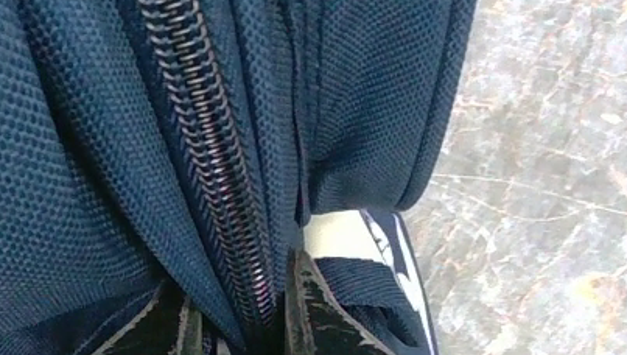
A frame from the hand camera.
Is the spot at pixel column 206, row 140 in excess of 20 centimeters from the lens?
no
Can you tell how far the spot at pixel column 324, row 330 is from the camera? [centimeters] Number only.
9.7
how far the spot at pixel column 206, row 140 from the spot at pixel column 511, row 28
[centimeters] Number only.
42.9
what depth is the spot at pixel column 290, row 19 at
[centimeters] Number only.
11.5
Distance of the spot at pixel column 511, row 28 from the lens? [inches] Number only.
19.4
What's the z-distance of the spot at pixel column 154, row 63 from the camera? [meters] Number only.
0.097
